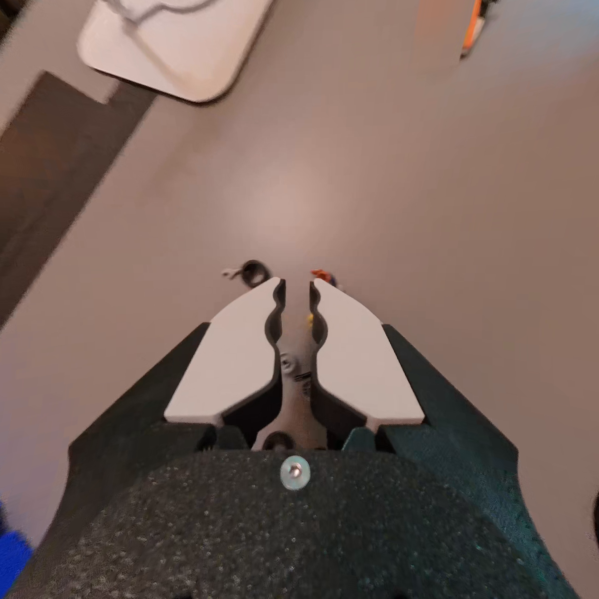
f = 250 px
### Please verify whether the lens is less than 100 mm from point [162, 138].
No

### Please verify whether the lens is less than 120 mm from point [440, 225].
No

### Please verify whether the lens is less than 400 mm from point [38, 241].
Yes

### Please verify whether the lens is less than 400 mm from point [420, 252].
Yes

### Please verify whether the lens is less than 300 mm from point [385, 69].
Yes

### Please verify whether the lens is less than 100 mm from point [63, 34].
No

